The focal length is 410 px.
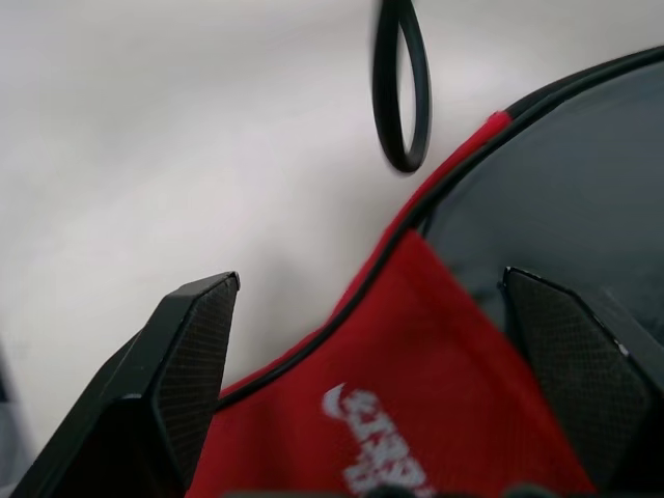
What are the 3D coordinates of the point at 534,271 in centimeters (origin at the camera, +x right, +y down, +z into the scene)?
(5.1, 0.5, 9.9)

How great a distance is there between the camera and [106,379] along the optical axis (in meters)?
0.062

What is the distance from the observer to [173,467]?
0.065 m

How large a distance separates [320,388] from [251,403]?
0.72 inches

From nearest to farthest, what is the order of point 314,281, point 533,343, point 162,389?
point 162,389, point 533,343, point 314,281

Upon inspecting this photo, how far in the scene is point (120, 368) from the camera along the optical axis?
0.063m

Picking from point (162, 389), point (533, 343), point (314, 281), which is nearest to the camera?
point (162, 389)

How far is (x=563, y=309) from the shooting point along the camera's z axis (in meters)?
0.079

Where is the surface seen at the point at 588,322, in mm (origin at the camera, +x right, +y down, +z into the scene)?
(46, 13, 71)

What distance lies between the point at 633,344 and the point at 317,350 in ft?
0.224

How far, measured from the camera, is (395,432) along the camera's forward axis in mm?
98

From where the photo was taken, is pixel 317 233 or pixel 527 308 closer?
pixel 527 308

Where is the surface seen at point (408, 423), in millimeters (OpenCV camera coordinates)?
(20, 42, 98)

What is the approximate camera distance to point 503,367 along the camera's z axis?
0.095 meters

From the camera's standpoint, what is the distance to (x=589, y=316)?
7.1 centimetres

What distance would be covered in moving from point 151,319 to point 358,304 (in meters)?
0.054

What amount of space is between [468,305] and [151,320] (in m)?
0.073

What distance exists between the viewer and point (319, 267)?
13.2cm

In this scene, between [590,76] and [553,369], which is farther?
[590,76]

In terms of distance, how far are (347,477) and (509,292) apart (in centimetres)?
5.8

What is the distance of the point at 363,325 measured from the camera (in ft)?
0.352

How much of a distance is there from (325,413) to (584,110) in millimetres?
107

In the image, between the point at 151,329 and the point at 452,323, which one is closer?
the point at 151,329
